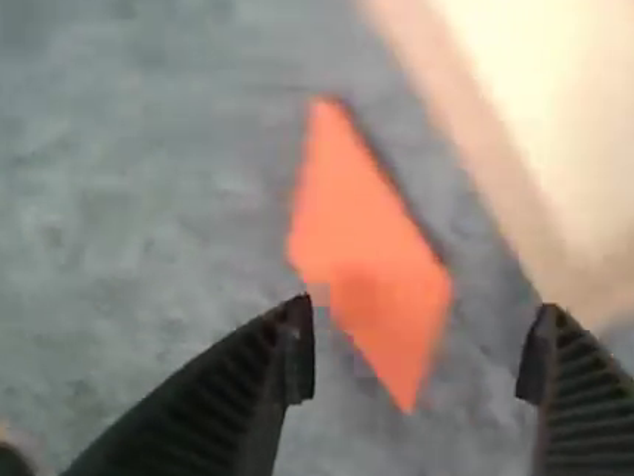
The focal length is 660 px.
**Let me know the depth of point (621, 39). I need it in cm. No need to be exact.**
13

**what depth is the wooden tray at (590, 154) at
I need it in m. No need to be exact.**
0.14

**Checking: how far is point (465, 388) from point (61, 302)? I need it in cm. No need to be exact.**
10

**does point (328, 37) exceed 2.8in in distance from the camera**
yep

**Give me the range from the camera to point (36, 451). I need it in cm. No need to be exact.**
16

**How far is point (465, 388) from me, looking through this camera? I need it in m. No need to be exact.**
0.16

